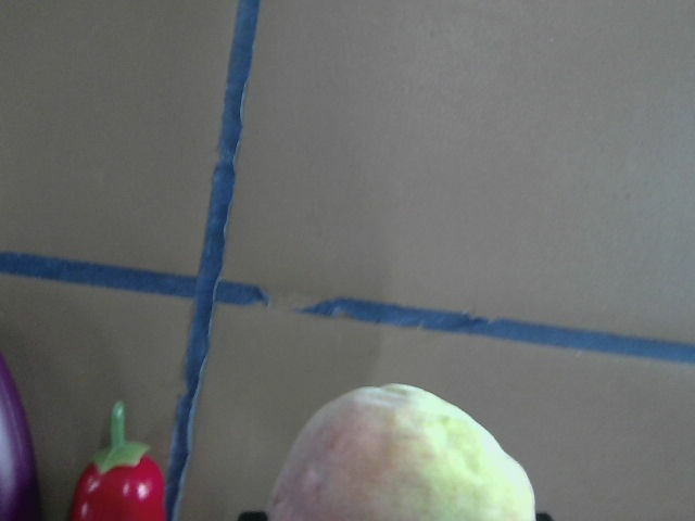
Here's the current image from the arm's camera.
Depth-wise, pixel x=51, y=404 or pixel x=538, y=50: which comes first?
pixel x=51, y=404
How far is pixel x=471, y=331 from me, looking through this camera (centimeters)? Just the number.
24.8
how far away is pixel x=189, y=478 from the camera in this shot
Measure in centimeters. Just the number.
22.7
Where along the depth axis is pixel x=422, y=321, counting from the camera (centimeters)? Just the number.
24.5
